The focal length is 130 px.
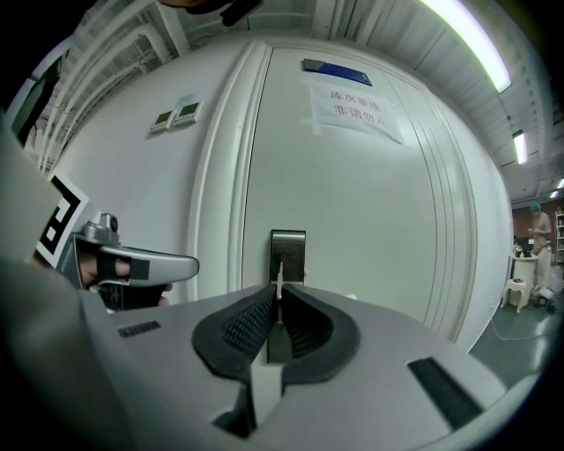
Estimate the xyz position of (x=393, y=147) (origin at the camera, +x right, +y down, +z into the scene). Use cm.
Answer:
(33.8, -23.0, 30.2)

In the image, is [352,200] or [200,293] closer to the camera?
[200,293]

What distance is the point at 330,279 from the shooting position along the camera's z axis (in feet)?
0.868

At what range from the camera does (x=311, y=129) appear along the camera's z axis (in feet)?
0.981

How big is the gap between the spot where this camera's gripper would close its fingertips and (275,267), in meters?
0.154

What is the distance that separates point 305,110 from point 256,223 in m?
0.340

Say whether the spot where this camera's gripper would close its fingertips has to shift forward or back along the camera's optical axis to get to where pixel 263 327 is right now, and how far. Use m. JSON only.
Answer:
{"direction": "back", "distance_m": 0.024}

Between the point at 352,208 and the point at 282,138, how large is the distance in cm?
23.5

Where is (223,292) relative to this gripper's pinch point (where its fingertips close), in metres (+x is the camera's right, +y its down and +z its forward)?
(-0.116, 0.093, 0.139)

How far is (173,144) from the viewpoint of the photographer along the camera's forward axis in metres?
0.285

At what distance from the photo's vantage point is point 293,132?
297mm

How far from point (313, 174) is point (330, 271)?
0.714 ft

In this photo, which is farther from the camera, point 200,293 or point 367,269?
point 367,269

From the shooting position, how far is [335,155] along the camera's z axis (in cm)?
29.3

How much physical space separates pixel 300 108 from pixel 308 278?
44.2 centimetres

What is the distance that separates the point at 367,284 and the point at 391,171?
1.006 ft

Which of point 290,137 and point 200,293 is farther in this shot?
point 290,137

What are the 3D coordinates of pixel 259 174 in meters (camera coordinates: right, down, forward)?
(-0.051, -0.107, 0.284)

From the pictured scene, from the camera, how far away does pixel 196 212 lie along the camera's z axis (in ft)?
0.788

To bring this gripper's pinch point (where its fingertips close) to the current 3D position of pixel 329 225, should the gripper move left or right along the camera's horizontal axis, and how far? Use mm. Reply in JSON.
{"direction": "right", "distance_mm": 107}

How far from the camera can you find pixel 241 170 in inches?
10.99

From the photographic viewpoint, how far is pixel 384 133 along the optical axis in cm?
30.6

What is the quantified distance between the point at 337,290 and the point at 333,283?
1.9cm

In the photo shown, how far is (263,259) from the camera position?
10.47 inches

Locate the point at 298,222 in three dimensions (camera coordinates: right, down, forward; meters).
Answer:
(0.033, -0.001, 0.276)
